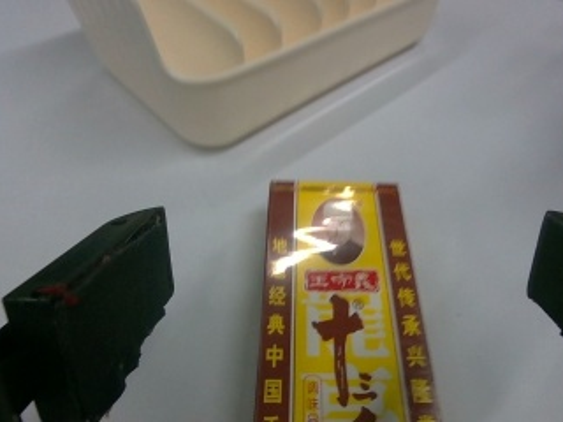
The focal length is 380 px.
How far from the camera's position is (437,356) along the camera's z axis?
0.485 ft

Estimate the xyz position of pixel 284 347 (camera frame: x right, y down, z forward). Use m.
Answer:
(0.001, 0.046, 0.128)

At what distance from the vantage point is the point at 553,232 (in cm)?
7.8

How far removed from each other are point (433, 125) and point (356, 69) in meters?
0.064

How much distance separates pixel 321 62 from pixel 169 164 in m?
0.103

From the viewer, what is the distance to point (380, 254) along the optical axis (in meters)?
0.150

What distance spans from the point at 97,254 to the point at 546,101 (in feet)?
0.972

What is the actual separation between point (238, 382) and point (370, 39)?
209mm

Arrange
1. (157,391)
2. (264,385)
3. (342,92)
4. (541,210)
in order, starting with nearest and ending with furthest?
1. (264,385)
2. (157,391)
3. (541,210)
4. (342,92)

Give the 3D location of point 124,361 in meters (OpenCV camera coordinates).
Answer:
(-0.029, 0.027, 0.072)

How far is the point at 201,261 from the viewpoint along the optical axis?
176 mm

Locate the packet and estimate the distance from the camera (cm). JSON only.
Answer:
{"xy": [338, 299], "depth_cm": 13.8}

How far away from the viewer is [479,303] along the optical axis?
0.529ft

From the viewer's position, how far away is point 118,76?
0.797ft

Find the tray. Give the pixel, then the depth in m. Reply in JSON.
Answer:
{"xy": [241, 53], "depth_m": 0.182}

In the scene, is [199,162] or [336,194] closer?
[336,194]

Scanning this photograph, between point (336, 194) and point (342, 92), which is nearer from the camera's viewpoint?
point (336, 194)

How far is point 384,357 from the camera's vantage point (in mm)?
125

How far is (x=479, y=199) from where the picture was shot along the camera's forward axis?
19.7 cm
